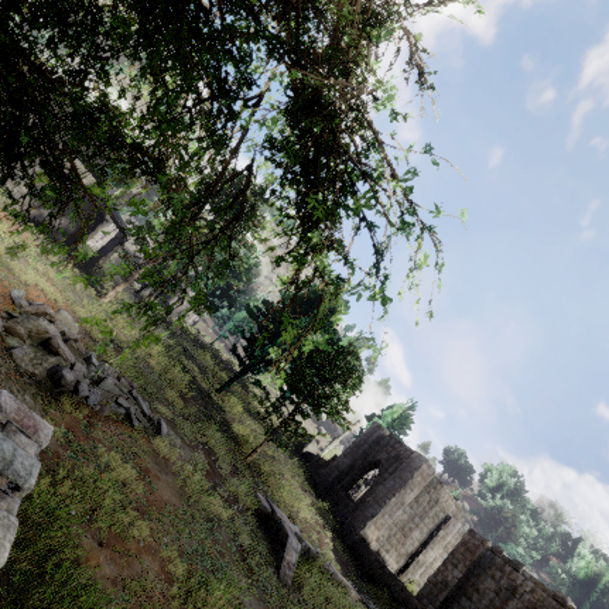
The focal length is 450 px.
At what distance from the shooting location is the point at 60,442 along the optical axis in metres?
10.3

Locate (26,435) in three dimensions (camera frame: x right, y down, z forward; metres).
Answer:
(-3.08, 1.49, 5.22)

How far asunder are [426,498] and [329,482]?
629 cm

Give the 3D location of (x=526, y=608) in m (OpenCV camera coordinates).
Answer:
(9.35, 12.81, 17.73)

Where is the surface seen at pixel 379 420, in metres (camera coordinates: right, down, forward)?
(7.62, 11.71, 44.20)

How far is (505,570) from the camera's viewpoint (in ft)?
64.0

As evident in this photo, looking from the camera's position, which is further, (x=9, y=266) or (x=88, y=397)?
(x=9, y=266)

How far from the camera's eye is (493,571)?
19.8m

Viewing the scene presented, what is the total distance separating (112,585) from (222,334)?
48.0 meters

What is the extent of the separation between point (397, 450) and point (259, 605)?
729 inches

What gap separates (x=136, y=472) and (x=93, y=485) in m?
2.26

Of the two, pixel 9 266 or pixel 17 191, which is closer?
pixel 9 266

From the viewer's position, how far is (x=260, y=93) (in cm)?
214

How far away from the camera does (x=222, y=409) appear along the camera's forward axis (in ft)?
86.4

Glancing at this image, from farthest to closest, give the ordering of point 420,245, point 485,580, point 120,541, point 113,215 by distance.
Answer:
1. point 113,215
2. point 485,580
3. point 120,541
4. point 420,245

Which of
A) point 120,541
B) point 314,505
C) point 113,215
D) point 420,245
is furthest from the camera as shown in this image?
point 113,215

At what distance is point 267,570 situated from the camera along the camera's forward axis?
13916 millimetres

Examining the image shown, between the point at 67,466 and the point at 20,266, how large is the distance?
9.28 m

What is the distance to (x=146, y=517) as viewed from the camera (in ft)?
34.2

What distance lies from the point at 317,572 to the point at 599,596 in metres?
51.4

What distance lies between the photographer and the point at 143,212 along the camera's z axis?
2162mm

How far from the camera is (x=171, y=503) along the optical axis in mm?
11944
